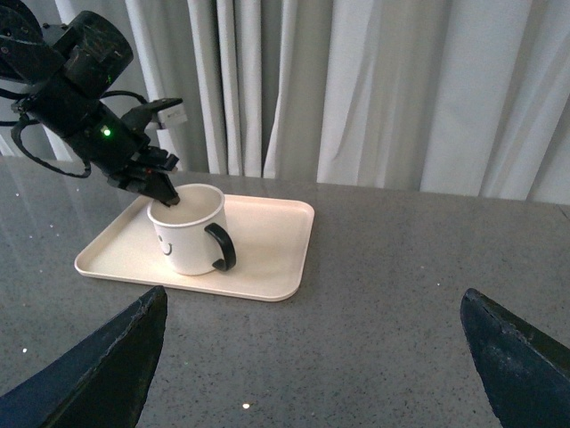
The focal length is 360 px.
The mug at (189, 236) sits 34 centimeters from the gripper's fingertips.
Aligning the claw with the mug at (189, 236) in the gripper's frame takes 12 centimeters left and 16 centimeters down.
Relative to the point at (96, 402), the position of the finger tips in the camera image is higher.
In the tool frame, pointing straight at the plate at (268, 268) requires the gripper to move down.
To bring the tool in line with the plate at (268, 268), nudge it left.
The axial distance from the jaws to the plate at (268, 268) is 30 centimeters.
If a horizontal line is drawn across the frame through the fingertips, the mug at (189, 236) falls above it.
